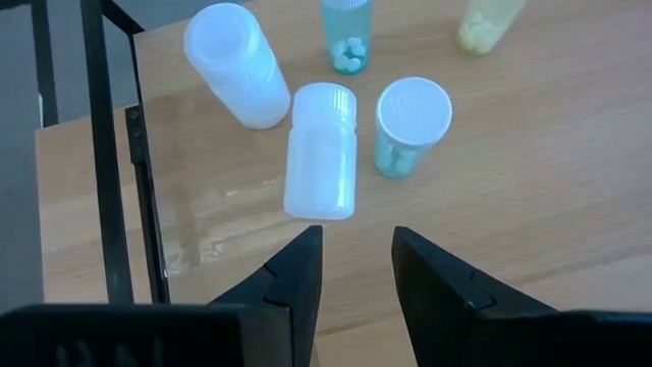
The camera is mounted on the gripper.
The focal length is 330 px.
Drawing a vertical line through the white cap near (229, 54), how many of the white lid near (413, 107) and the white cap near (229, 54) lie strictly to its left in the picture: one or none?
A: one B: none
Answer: B
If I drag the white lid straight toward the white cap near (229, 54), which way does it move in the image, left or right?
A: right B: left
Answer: B
